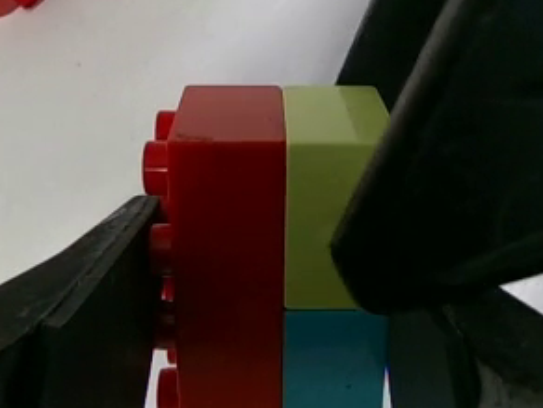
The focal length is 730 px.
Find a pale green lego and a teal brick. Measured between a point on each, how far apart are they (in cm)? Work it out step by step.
Pale green lego: at (335, 125), depth ≈ 12.5 cm
Teal brick: at (331, 345), depth ≈ 13.0 cm
Gap across the image ≈ 3.9 cm
Depth gap = 13.0 − 12.5 = 0.5 cm
Distance = √(gap across the image² + depth gap²) = √(3.9² + 0.5²) = 3.9 cm
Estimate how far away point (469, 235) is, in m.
0.088
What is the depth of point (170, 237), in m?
0.127
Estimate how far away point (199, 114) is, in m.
0.128
